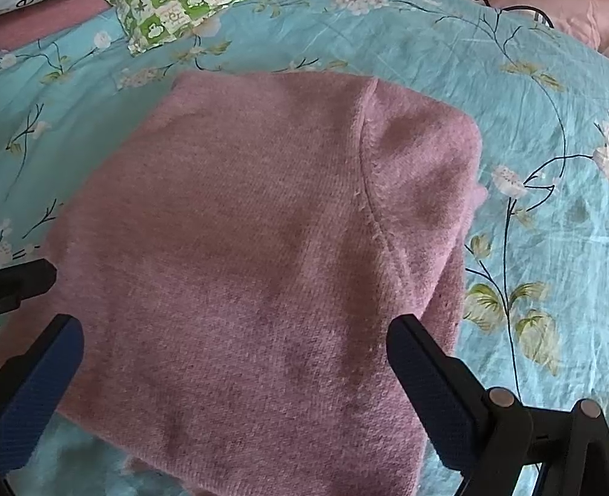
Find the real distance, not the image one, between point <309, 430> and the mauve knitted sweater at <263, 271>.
69 mm
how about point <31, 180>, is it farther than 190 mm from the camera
Yep
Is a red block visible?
Nope
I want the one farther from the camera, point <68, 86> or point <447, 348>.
Point <68, 86>
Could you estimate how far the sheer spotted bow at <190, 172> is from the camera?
Sheer spotted bow not visible
